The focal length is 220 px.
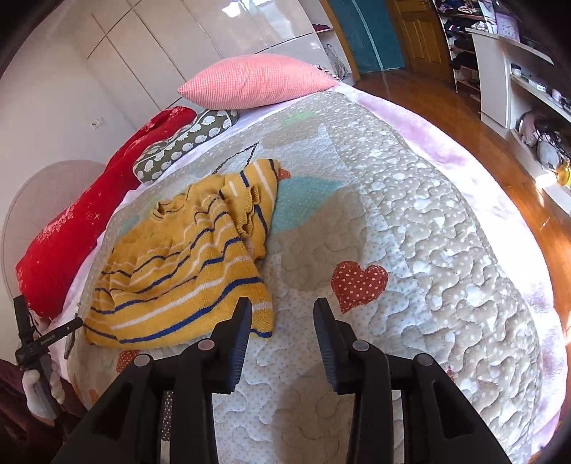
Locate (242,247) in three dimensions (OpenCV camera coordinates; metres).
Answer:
(-0.033, 0.001, 0.181)

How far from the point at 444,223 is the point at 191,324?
9.16 inches

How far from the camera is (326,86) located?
1.581 feet

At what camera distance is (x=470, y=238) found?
0.429 ft

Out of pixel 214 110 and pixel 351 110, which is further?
pixel 214 110

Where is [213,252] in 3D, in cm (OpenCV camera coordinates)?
(-6.1, 0.6, 19.0)

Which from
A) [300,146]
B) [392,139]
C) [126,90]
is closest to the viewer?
[392,139]

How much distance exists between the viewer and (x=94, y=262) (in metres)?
0.51

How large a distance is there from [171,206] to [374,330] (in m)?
0.40

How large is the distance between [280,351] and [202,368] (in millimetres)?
100

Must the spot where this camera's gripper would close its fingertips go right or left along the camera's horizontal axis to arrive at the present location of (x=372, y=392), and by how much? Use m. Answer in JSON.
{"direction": "right", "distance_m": 0.026}

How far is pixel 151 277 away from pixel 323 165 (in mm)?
252

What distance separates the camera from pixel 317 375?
129 mm

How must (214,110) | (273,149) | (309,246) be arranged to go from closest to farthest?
(309,246) < (273,149) < (214,110)

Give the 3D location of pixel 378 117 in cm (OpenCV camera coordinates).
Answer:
(15.6, -20.8, 28.5)

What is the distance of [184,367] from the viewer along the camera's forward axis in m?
0.06

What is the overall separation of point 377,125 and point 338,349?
31.3cm

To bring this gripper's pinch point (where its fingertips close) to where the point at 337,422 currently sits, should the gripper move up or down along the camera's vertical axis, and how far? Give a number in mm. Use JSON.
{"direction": "down", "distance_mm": 75}

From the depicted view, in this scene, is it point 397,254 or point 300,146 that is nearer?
point 397,254

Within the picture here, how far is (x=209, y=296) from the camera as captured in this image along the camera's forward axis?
0.17 metres

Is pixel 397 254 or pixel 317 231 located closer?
pixel 397 254

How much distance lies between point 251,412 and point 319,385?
5.7 centimetres

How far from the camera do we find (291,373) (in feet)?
0.45

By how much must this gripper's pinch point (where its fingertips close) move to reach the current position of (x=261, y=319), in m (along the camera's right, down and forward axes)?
(-0.016, 0.016, 0.023)

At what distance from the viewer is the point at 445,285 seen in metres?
0.12

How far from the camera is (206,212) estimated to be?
9.52 inches

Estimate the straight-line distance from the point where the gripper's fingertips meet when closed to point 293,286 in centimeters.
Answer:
5.4
